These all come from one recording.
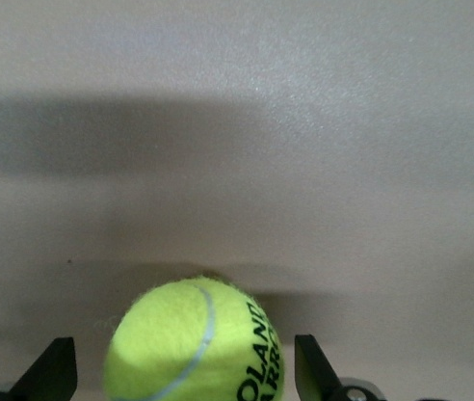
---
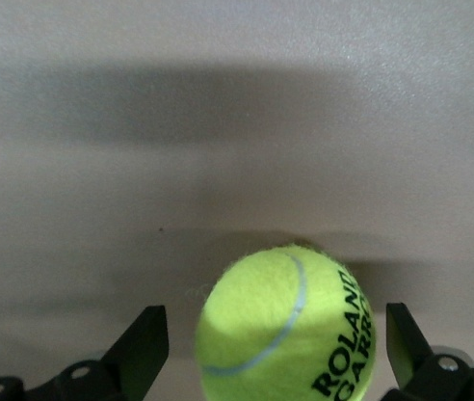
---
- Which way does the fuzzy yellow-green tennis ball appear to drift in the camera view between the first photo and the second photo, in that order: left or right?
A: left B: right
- B
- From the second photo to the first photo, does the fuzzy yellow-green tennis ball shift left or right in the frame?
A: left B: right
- A
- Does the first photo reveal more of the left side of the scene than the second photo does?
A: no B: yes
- A
